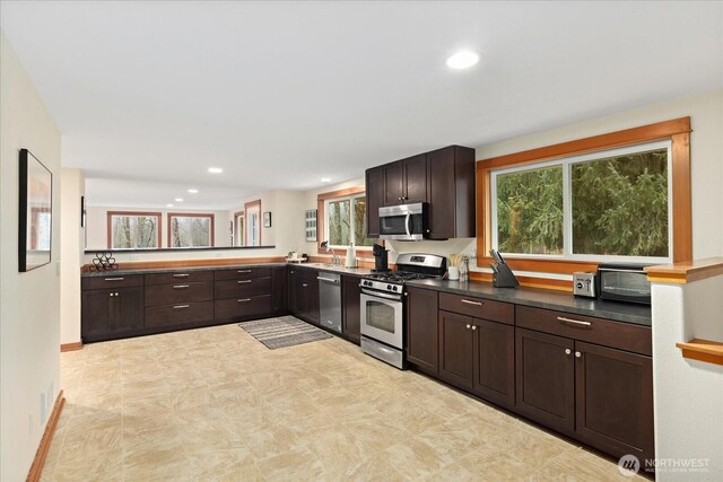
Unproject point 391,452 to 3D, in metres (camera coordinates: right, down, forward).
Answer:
(0.19, 1.31, 2.31)

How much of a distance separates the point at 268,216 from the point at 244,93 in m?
4.78

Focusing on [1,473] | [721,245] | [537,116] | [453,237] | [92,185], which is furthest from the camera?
[92,185]

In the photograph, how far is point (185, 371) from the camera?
145 inches

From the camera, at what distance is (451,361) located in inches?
126

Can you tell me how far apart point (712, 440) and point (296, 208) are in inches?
243

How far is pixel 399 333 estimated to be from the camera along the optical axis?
3.75 meters

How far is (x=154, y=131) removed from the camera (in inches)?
124

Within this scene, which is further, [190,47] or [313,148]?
[313,148]

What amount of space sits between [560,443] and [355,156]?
10.4 feet

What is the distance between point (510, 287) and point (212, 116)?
110 inches

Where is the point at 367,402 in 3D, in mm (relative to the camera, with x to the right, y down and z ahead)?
(50, 1301, 2998)

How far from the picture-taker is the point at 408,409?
2865 mm

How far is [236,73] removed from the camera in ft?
6.77

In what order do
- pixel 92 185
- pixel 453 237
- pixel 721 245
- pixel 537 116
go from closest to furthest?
1. pixel 721 245
2. pixel 537 116
3. pixel 453 237
4. pixel 92 185

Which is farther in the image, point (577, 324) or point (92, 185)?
point (92, 185)

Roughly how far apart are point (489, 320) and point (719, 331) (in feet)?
4.22

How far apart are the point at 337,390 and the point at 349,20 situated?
2.79m

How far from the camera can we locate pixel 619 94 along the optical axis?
2.39 m

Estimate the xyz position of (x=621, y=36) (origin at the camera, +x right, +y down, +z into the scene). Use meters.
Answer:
(1.20, -0.94, 1.71)

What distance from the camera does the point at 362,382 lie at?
3.42 metres

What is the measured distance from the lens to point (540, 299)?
8.54ft

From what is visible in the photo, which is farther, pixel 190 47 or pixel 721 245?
pixel 721 245
